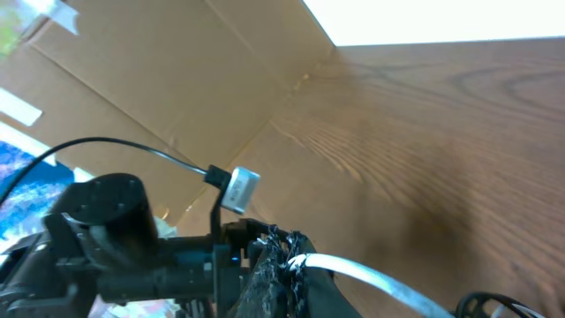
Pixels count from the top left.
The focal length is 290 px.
farther from camera: point column 315, row 301 or point column 48, row 117?
A) point column 48, row 117 B) point column 315, row 301
Answer: A) point column 48, row 117
farther from camera: point column 175, row 79 or point column 272, row 254?
A) point column 272, row 254 B) point column 175, row 79
Answer: B) point column 175, row 79
how far between point column 272, row 254 and point column 50, row 141
A) 90.4 centimeters B) 18.0 centimeters C) 52.8 centimeters D) 30.8 centimeters
Answer: A) 90.4 centimeters
Give me the range from the camera to point column 61, row 65.
A) 70.8 centimeters B) 128.5 centimeters
Answer: A) 70.8 centimeters
camera to point column 341, row 94 distance pls
A) 74.1 centimeters B) 108.1 centimeters
Answer: A) 74.1 centimeters
Depth estimate for point column 50, row 141, please.
A) 35.2 centimeters B) 16.5 centimeters C) 75.2 centimeters D) 7.7 centimeters
Answer: C) 75.2 centimeters
